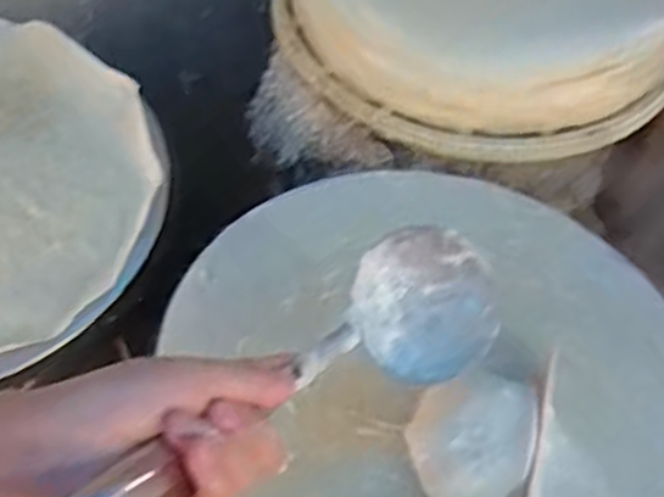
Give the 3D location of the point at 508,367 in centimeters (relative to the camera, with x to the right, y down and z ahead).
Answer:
(11.6, 7.9, 57.5)

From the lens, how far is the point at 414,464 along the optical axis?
536 mm

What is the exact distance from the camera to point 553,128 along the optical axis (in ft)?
2.494

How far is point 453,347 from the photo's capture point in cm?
51.5

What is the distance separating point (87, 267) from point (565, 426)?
355mm

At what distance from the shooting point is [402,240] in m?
0.508

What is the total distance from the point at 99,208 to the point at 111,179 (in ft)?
0.093

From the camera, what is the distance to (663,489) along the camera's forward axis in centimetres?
55.1

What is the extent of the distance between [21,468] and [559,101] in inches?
22.91

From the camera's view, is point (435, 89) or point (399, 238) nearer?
point (399, 238)

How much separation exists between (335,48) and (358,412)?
14.67 inches

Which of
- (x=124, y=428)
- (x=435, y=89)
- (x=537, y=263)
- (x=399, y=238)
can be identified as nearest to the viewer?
(x=124, y=428)

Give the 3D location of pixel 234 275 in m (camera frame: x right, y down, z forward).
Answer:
(-0.074, 0.021, 0.623)

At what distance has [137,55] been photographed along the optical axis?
1156 mm

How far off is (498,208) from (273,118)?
0.262m

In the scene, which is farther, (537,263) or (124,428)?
(537,263)

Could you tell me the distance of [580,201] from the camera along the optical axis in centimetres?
91.1

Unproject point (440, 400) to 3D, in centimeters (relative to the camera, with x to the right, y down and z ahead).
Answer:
(7.0, 9.9, 55.9)

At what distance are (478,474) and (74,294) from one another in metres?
0.308

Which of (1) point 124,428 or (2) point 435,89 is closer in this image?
(1) point 124,428

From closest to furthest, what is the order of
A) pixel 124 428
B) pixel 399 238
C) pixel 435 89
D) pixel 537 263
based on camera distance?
pixel 124 428
pixel 399 238
pixel 537 263
pixel 435 89

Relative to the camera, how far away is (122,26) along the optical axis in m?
1.116

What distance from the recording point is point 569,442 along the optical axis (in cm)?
55.8
